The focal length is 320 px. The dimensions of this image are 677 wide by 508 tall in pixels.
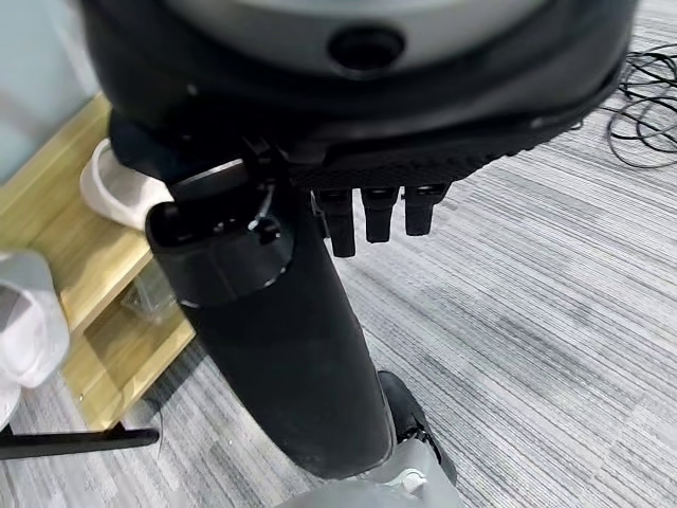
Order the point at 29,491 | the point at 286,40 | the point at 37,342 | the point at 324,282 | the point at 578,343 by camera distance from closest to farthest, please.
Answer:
the point at 286,40, the point at 324,282, the point at 37,342, the point at 578,343, the point at 29,491

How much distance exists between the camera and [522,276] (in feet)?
1.827

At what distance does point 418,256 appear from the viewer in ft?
2.053

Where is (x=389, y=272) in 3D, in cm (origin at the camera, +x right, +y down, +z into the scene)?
(10.1, 1.6, 62.9)

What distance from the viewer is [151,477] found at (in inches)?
22.93

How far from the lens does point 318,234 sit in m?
0.064

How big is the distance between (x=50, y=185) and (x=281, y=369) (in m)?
0.625

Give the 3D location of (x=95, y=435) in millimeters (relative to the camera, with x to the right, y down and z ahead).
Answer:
(-387, 273, 506)

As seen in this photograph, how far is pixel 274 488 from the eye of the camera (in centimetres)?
52.7

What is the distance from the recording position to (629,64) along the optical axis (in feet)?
2.152

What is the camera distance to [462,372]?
1.716 ft

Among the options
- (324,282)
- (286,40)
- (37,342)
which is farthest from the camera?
(37,342)

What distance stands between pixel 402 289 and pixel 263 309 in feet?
1.866

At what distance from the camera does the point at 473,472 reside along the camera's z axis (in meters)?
0.467

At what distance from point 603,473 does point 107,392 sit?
775mm

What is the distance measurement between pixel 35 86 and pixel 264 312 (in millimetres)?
627

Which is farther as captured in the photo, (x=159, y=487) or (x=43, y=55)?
(x=159, y=487)

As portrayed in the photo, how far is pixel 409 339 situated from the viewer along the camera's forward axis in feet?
1.856

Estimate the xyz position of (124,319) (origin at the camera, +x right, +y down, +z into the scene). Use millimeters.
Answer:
(-409, 104, 609)

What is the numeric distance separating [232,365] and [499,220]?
0.645m

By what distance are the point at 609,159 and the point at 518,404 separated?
0.482 metres

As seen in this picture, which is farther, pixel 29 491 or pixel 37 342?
pixel 29 491
